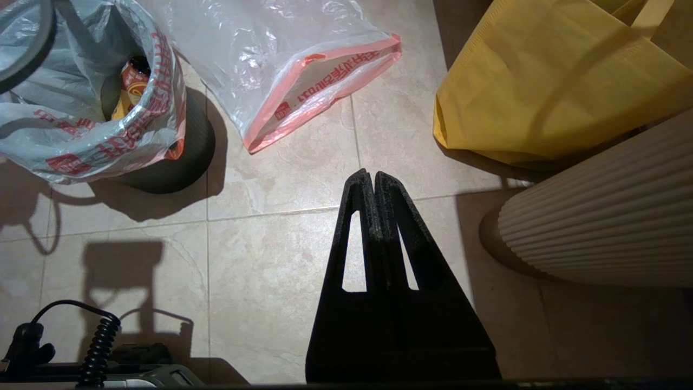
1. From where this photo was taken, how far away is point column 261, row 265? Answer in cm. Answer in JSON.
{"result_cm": 64.9}
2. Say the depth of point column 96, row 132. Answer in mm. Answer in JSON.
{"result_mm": 429}
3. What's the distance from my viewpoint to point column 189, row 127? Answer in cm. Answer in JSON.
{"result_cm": 60.4}
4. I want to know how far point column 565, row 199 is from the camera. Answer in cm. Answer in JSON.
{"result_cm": 41.9}
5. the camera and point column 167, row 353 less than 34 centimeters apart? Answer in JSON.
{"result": false}
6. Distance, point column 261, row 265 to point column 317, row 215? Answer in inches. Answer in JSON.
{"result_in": 5.5}
